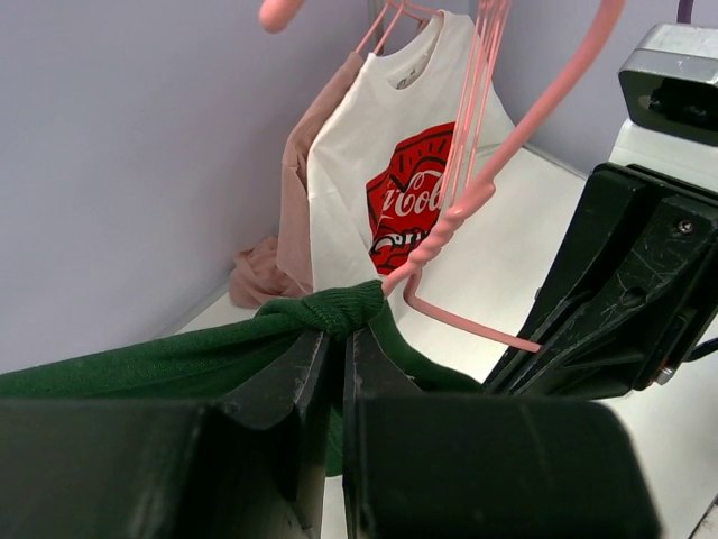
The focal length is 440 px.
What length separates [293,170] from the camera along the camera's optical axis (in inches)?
18.63

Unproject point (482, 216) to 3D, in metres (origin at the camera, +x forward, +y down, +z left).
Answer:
(0.787, -0.108, -0.231)

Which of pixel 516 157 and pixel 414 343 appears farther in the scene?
pixel 516 157

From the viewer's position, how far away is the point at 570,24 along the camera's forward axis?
0.680 meters

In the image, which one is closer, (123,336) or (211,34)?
(211,34)

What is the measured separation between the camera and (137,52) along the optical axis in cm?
47.0

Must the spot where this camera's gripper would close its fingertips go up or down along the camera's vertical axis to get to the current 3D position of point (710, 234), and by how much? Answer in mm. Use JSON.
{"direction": "up", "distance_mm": 33}

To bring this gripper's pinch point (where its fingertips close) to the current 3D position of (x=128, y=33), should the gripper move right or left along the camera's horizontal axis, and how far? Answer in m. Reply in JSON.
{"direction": "left", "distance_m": 0.231}

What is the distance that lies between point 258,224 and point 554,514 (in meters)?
0.774

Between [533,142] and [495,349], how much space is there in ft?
1.519

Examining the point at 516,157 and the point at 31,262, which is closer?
the point at 31,262

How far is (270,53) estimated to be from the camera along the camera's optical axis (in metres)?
0.582

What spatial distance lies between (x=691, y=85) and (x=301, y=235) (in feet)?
1.389

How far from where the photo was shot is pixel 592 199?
204 millimetres

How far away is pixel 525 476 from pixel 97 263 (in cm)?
67.1

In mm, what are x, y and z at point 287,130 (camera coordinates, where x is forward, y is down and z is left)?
(689, -229, 105)

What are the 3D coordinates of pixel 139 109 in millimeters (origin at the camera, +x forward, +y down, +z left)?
(508, -195, 251)

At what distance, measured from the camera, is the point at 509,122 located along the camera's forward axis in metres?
0.841

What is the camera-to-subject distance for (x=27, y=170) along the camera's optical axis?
0.466m

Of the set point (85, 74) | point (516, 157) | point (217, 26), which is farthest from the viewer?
point (516, 157)

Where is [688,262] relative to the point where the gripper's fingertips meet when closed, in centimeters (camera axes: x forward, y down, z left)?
(2.5, -2.3, -14.0)

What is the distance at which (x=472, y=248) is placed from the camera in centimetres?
75.6

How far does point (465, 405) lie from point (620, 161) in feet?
0.731

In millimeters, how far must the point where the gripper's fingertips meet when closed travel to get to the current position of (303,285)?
483

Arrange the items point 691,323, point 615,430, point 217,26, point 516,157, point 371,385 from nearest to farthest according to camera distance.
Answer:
point 615,430
point 371,385
point 691,323
point 217,26
point 516,157

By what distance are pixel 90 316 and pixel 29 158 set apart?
0.260 metres

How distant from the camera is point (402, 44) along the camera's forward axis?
628 millimetres
